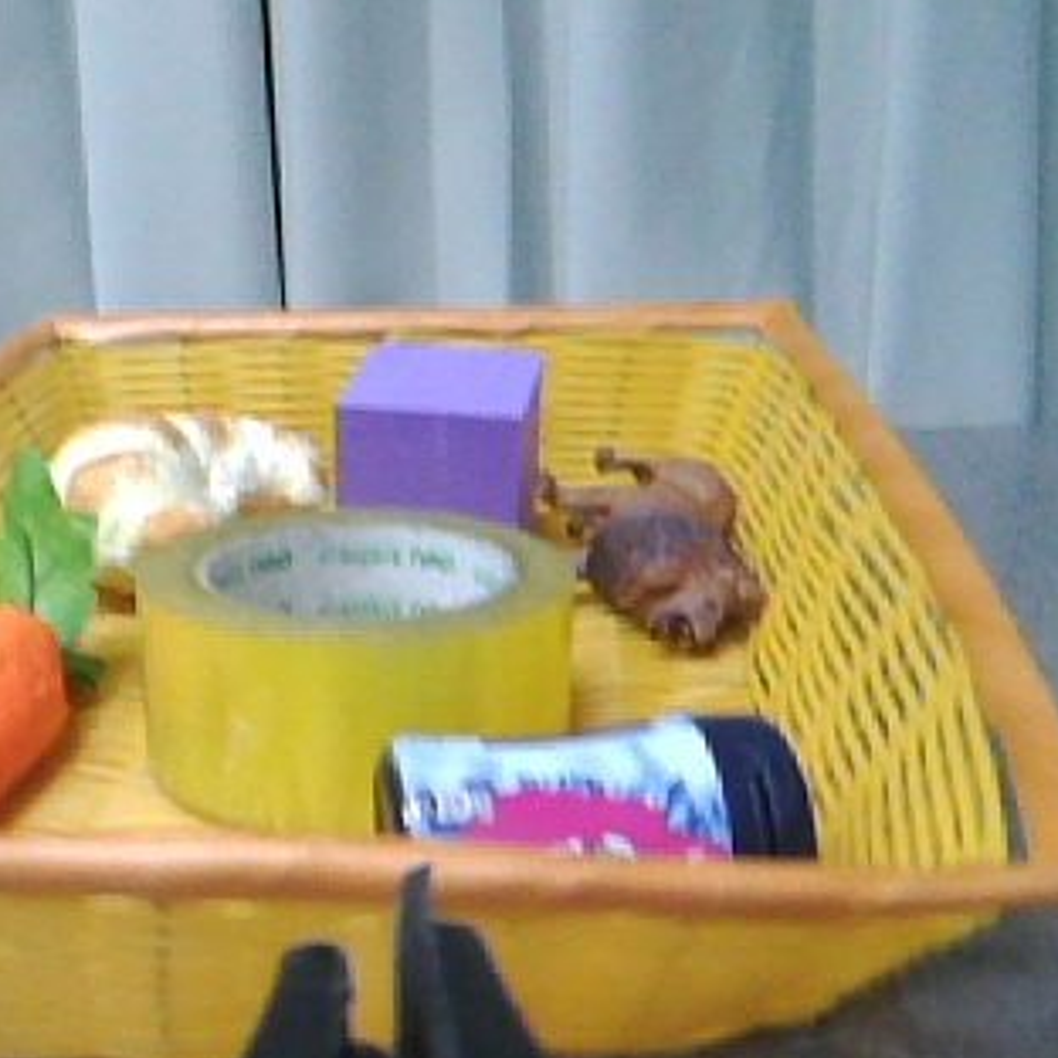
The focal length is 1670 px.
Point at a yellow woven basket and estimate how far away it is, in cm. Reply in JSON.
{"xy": [106, 927], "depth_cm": 27.4}
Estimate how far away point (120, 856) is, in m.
0.265
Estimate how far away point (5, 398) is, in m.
0.578
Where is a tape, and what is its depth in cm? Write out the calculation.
Location: (310, 639)
Opposite edges: (144, 671), (567, 671)
Size in pixels = 567 - 144 = 423 px
Physical size ≈ 10.2 cm
Distance from the camera = focal length · physical size / size in pixels = 1670 · 10.2 / 423 = 40.3 cm
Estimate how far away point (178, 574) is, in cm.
41.4
